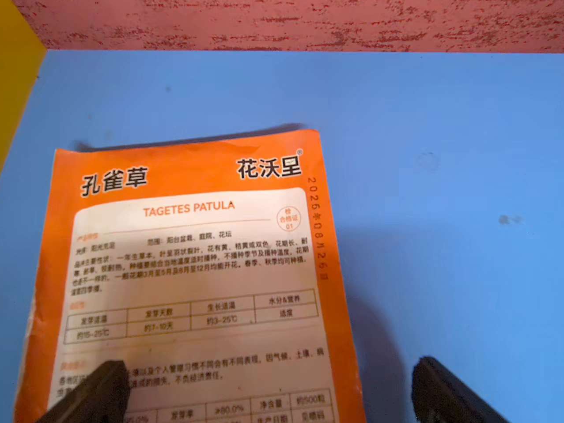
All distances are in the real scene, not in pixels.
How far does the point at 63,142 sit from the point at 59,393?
3.77 inches

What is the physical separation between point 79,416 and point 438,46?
412 millimetres

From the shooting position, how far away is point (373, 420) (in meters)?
0.100

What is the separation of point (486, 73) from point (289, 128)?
11.1 centimetres

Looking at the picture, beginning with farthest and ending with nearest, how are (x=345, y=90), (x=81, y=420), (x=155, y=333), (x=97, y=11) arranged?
(x=97, y=11)
(x=345, y=90)
(x=155, y=333)
(x=81, y=420)

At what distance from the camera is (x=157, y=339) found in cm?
9.9

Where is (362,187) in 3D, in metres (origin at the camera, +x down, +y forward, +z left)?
(-0.010, 0.131, -0.034)

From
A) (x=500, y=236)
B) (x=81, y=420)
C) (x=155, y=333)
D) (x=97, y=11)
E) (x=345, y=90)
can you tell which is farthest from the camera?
(x=97, y=11)

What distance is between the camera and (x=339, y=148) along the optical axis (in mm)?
137

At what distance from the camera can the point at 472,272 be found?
0.121 meters

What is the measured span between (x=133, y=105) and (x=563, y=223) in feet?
0.646

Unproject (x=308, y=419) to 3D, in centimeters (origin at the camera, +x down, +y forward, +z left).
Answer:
(6.1, 9.5, -0.8)

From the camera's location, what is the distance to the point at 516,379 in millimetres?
108

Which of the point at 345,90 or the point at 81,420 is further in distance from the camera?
the point at 345,90

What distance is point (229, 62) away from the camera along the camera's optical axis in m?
0.152

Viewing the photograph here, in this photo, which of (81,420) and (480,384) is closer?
(81,420)

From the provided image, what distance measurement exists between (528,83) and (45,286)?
237 millimetres

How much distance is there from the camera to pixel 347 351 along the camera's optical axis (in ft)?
0.339

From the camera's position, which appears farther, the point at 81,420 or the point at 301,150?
the point at 301,150

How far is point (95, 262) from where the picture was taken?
107 mm

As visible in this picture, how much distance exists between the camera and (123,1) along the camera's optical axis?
25.6cm

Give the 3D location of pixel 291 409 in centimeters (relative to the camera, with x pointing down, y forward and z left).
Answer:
(5.8, 9.5, -0.3)

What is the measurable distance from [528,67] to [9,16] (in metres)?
0.258
